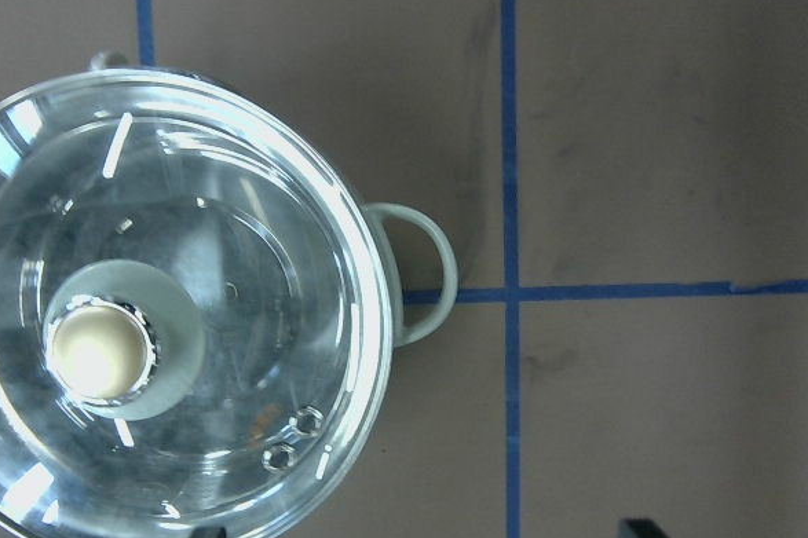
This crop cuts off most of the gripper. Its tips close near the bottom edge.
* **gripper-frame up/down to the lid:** Up 4 centimeters.
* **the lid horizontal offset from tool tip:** Left 10 centimeters.
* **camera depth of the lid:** 26 centimeters.
